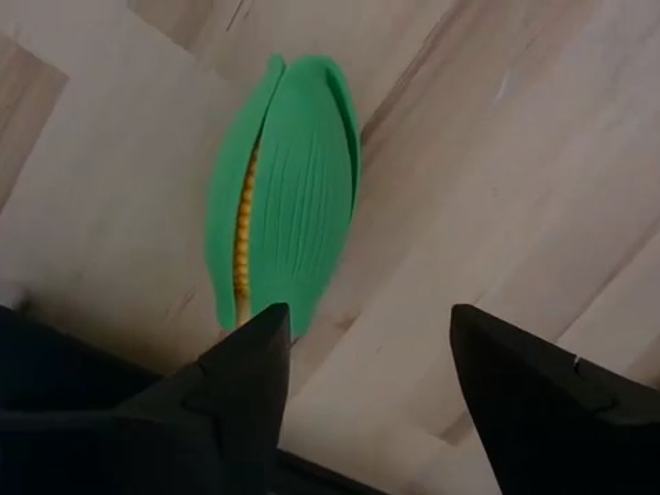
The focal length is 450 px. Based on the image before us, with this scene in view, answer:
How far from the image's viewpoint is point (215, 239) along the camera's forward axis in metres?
0.140

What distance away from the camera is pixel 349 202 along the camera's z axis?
5.84 inches

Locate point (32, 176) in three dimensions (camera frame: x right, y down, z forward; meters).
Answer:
(-0.106, -0.025, 0.159)

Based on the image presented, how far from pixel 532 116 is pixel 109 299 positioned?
0.603ft

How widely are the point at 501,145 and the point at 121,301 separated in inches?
6.50

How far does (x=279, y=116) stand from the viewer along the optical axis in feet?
0.419

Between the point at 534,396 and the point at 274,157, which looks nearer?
the point at 534,396

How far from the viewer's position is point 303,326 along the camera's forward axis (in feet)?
0.504

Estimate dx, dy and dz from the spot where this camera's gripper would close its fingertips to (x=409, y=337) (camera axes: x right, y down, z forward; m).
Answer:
(0.025, 0.021, 0.095)

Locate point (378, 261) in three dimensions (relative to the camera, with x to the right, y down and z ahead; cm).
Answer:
(2.1, 0.6, 18.9)

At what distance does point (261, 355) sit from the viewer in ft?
0.256

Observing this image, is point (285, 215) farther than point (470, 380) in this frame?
Yes

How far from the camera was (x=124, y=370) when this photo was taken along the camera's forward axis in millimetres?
165

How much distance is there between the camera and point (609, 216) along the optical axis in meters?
0.195

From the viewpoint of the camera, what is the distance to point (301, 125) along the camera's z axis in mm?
130

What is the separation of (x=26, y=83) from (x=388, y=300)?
0.156 meters

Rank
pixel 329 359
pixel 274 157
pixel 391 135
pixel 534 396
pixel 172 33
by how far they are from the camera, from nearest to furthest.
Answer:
pixel 534 396 → pixel 274 157 → pixel 172 33 → pixel 391 135 → pixel 329 359

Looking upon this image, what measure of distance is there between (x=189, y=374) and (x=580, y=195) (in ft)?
0.596

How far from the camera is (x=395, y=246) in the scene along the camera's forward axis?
7.36 inches

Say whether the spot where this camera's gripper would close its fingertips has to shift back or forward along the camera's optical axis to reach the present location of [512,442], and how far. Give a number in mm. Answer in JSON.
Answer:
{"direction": "back", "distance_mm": 31}

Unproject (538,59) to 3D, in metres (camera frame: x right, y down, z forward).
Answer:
(0.079, -0.071, 0.167)

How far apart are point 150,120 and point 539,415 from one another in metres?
0.149

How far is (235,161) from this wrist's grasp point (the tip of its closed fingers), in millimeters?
64

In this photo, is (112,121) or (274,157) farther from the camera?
(112,121)

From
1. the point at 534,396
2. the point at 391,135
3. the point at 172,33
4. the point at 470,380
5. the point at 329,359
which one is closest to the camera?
the point at 534,396

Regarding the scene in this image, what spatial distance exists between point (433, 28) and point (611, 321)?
163 mm

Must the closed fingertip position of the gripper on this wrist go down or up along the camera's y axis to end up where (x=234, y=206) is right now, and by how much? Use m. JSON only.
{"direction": "up", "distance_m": 0.032}
